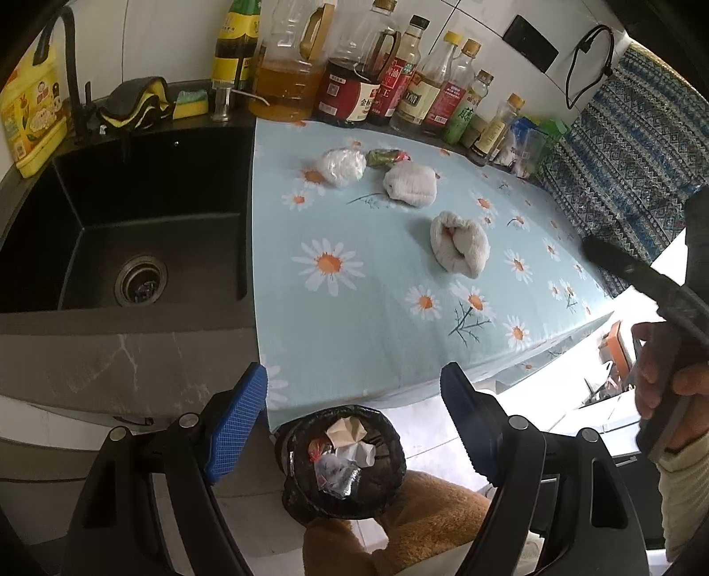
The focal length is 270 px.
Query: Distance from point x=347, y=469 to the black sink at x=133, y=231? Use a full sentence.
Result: The straight-line distance between the black sink at x=133, y=231 and point x=347, y=469 is 25.7 in.
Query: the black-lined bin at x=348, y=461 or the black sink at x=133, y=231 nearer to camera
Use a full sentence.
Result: Between the black-lined bin at x=348, y=461 and the black sink at x=133, y=231, the one more in the foreground is the black sink.
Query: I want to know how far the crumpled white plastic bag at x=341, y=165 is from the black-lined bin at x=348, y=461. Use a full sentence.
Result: distance from the crumpled white plastic bag at x=341, y=165 to the black-lined bin at x=348, y=461 is roughly 21.1 in
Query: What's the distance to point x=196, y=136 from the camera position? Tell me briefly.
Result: Along the camera's viewing axis, point x=196, y=136 is 12.5 in out.
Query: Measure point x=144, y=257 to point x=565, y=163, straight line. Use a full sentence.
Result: The segment joining point x=144, y=257 and point x=565, y=163 has a length of 44.8 in.
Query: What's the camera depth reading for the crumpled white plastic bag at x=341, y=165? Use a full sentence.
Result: Looking through the camera, the crumpled white plastic bag at x=341, y=165 is about 11.4 in away.
